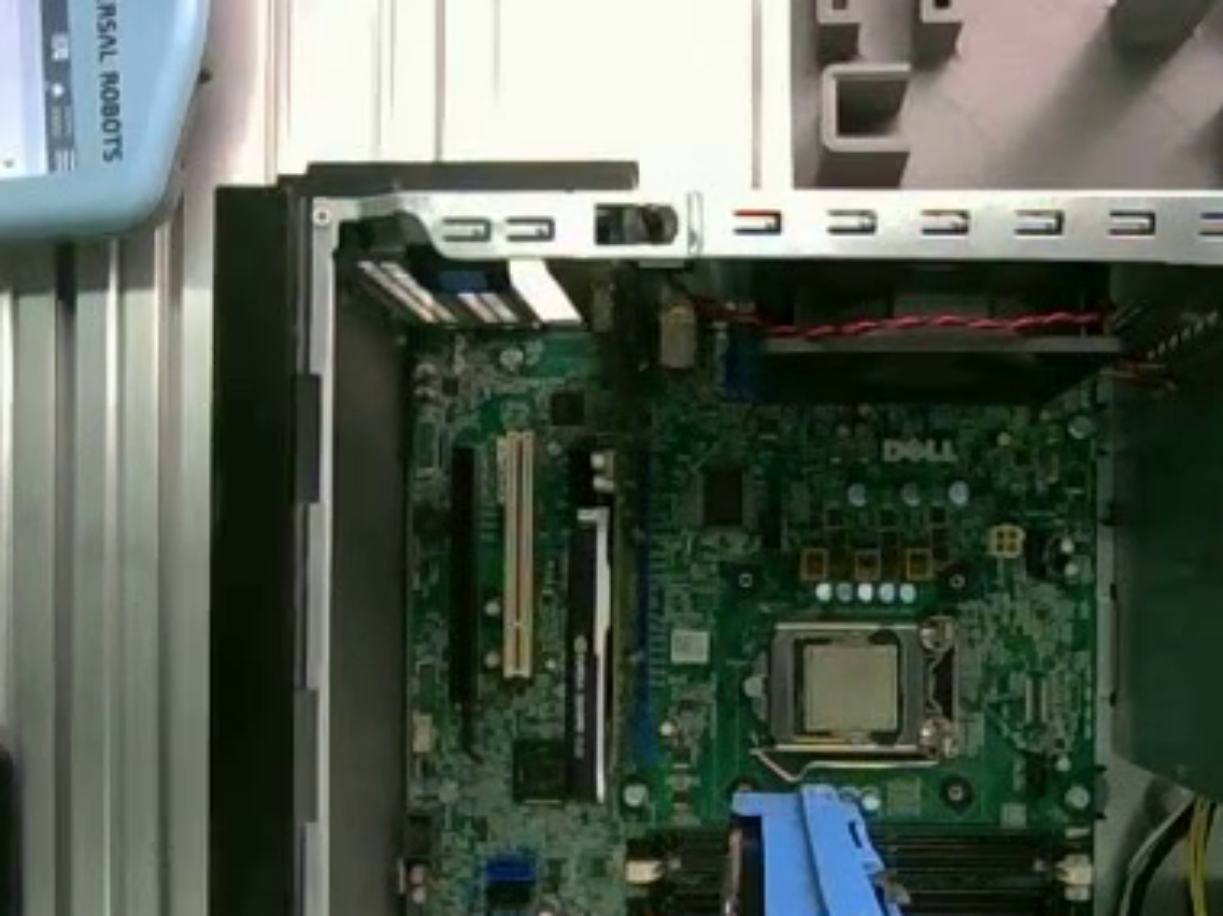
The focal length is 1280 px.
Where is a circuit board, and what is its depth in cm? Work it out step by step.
Pixel: (824, 591)
Opposite edges: (415, 667), (1093, 672)
Size in pixels = √((1093 − 415)² + (672 − 667)²) = 678 px
Actual size ≈ 23.9 cm
Distance = focal length × actual size ÷ size in pixels = 1280 × 23.9 ÷ 678 = 45.1 cm
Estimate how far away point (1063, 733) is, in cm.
45.1
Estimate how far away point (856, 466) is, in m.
0.453
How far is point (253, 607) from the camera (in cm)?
29.8
